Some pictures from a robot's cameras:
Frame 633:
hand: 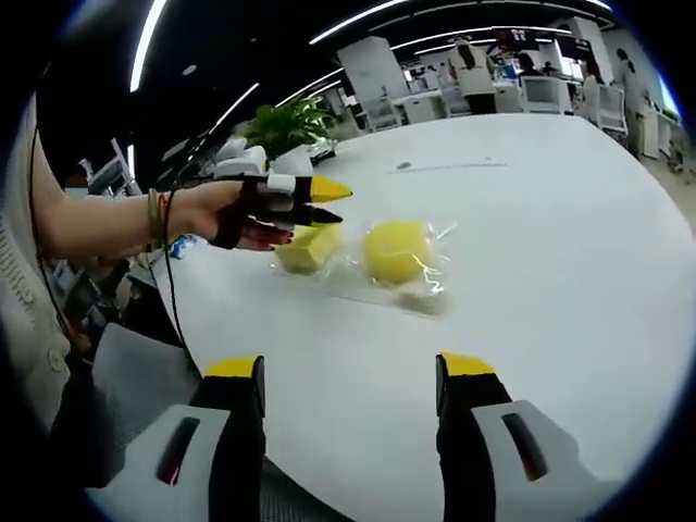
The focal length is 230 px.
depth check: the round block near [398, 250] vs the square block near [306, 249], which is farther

square block

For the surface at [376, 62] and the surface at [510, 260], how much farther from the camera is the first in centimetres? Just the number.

377.1

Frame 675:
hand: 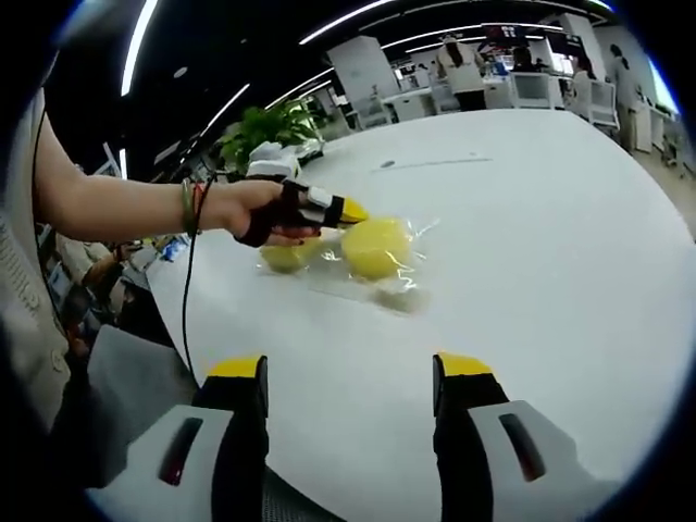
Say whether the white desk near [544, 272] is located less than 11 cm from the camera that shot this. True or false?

False.

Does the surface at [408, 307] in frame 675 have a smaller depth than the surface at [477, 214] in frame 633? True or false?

True.

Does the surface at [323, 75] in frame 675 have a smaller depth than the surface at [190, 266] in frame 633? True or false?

False.

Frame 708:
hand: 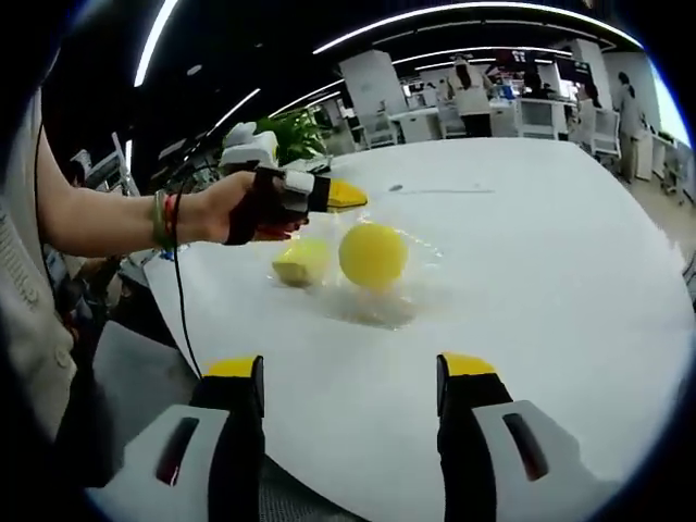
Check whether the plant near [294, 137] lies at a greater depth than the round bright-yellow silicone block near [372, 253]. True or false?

True.

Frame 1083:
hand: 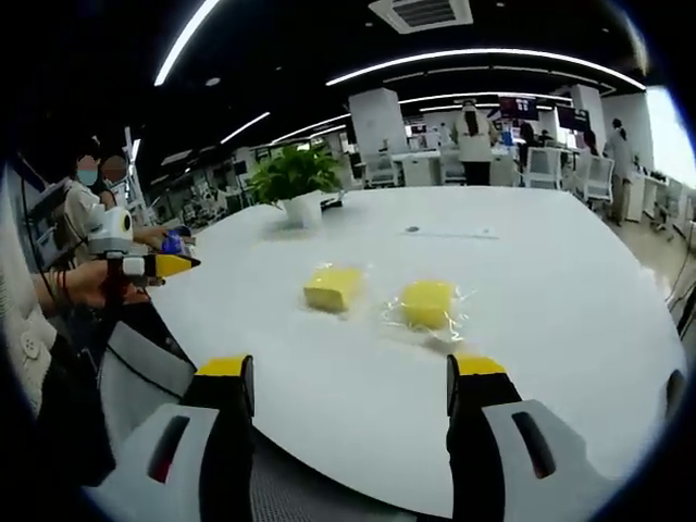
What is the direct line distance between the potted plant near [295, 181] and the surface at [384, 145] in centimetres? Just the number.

524.8

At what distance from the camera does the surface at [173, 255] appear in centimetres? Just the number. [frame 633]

94.2

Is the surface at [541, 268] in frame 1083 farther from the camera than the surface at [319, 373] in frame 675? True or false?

True.

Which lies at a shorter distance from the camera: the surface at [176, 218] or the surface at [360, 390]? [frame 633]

surface at [360, 390]

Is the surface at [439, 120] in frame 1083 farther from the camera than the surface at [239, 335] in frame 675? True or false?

True.

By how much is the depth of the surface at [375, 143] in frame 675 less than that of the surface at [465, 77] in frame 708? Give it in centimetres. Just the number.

86.8

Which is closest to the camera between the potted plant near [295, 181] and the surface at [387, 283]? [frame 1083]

surface at [387, 283]

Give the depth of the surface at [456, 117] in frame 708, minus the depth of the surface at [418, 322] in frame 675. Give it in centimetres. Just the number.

220.0

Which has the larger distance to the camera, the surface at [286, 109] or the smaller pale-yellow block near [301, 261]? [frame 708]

surface at [286, 109]

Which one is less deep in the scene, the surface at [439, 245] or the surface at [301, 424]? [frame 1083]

surface at [301, 424]

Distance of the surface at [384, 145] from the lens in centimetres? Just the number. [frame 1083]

525.0

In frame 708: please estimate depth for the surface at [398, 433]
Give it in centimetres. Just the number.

15.7

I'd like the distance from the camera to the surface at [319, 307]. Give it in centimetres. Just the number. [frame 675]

27.4

